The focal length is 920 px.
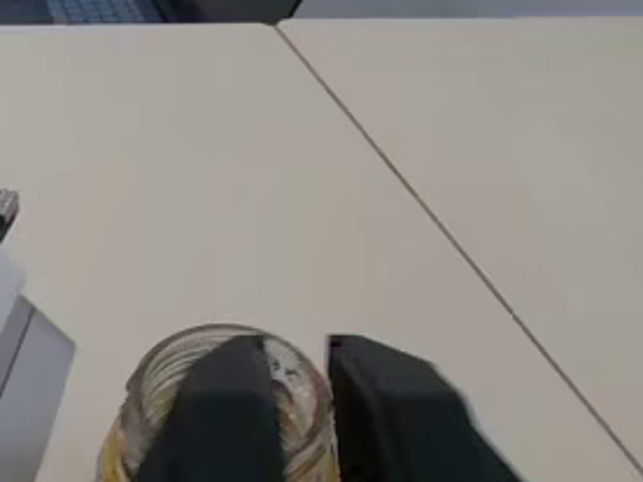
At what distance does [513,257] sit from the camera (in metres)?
0.452

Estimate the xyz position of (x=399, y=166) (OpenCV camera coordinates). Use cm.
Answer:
(4.1, -4.0, 51.2)

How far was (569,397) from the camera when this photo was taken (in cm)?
37.2

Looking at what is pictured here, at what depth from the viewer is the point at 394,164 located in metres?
0.514

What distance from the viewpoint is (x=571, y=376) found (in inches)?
15.05

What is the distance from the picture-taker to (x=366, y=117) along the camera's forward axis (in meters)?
0.558

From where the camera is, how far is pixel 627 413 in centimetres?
37.0

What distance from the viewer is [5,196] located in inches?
6.31

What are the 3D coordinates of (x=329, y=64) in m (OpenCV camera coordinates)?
(0.004, -0.118, 0.620)

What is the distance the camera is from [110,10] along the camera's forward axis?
89.0 centimetres

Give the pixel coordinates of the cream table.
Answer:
(168, 159)
